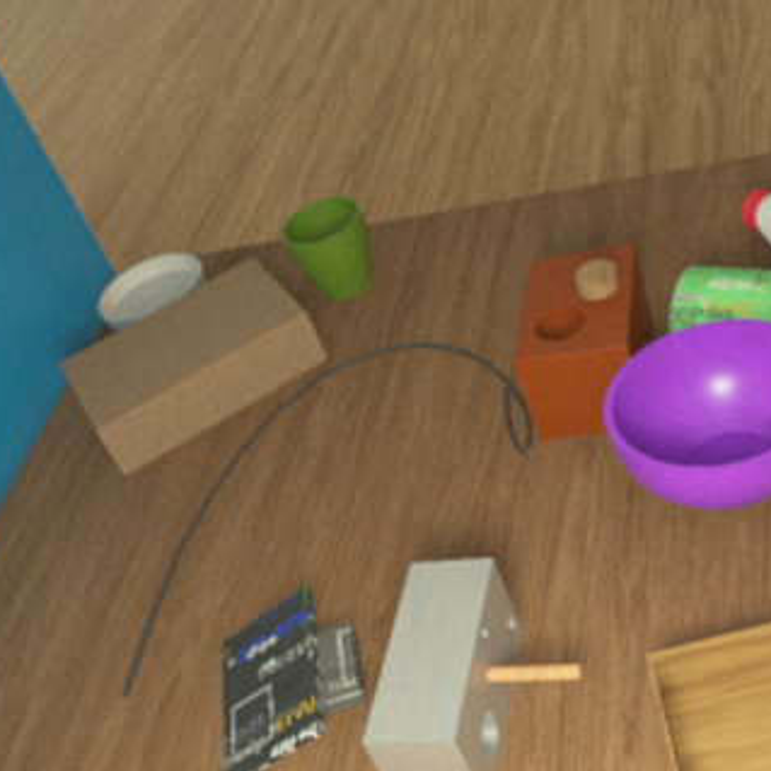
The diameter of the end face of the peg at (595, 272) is 1.1 in.
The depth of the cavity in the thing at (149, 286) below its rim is 0.6 in.
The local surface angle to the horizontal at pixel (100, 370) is 0 degrees.
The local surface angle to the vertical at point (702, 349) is 7 degrees.
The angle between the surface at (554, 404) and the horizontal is 90 degrees.
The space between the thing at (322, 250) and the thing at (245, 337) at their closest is 1.0 in.
